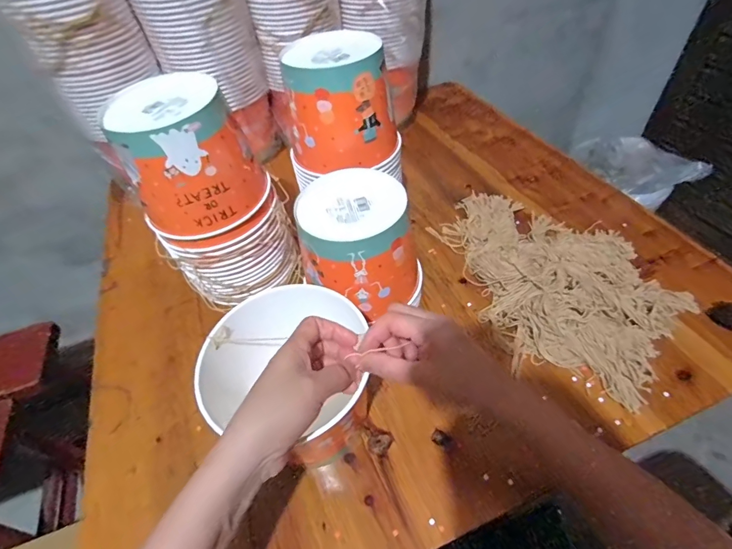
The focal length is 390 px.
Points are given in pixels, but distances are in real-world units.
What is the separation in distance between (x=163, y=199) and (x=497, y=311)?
43.1cm

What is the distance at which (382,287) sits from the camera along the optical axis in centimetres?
45.3

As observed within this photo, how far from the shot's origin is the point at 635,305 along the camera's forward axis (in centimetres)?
48.3

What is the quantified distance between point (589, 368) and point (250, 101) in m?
0.680

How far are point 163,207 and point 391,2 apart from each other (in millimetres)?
520

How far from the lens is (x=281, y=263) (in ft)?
1.867

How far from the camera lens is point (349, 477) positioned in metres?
0.408

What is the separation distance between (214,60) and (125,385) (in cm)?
50.5

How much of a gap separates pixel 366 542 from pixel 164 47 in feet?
2.429

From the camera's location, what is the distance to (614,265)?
0.523 meters

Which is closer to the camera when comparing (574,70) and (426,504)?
(426,504)

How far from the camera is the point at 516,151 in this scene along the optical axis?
2.443 feet

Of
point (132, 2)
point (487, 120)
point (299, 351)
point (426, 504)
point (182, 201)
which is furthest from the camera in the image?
point (487, 120)

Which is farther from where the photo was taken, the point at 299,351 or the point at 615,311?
the point at 615,311

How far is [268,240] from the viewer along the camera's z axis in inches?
20.75

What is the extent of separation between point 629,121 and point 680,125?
0.478 feet

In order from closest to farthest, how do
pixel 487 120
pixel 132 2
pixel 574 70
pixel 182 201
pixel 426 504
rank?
1. pixel 426 504
2. pixel 182 201
3. pixel 132 2
4. pixel 487 120
5. pixel 574 70

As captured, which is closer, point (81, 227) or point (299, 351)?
point (299, 351)

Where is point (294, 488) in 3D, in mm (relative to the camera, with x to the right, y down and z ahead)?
(-75, 226, 407)

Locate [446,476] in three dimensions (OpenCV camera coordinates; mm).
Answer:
(84, 210, 400)

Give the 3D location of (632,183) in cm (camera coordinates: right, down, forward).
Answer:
(74.4, -25.5, 107.7)

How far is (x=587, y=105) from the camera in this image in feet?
3.930

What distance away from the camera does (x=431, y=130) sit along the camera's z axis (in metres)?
0.817
